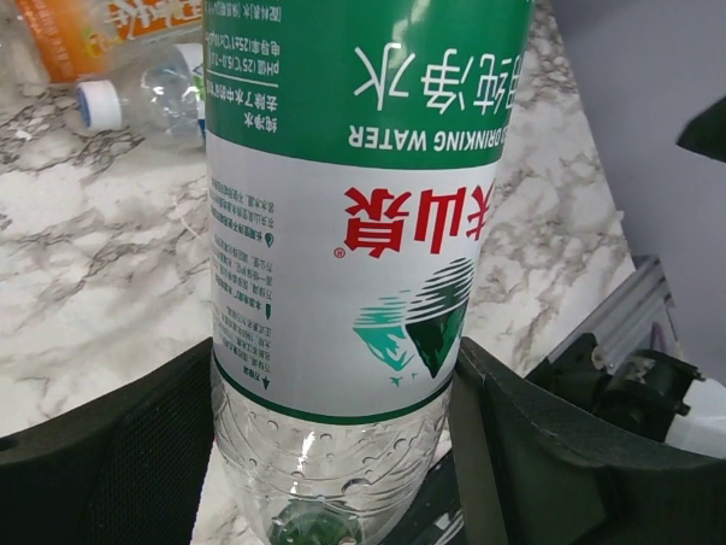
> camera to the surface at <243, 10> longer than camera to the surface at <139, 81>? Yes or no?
no
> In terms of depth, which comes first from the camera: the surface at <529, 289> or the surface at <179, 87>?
the surface at <179, 87>
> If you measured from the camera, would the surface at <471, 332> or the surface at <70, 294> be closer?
the surface at <70, 294>
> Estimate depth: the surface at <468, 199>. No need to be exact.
0.09 m
